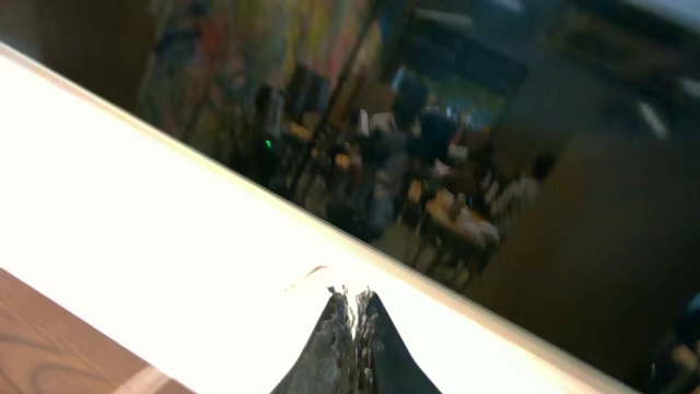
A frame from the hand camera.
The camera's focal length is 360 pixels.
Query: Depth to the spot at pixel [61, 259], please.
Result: 24.4 in
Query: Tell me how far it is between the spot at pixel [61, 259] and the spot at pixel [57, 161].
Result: 6.9 in
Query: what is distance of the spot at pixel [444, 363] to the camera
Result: 19.7 in
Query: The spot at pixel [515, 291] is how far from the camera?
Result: 22.9 in
